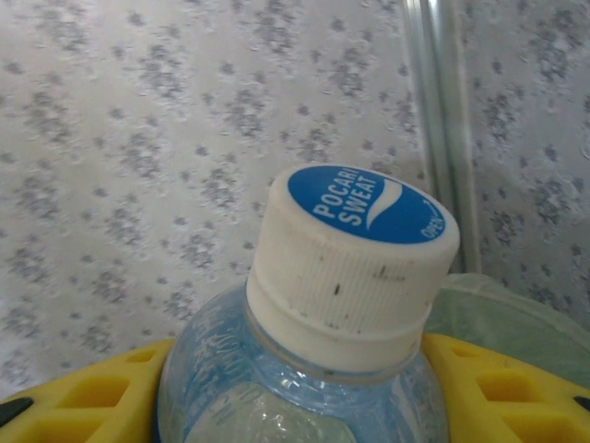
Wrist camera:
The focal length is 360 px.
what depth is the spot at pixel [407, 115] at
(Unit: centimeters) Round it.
approximately 41 centimeters

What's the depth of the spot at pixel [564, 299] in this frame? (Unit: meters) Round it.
approximately 0.34 meters

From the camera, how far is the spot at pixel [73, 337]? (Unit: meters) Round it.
approximately 0.46 meters

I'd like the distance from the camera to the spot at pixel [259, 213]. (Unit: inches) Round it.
approximately 17 inches

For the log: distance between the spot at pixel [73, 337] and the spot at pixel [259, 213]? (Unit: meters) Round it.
approximately 0.29 meters

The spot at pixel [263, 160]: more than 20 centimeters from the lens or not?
yes

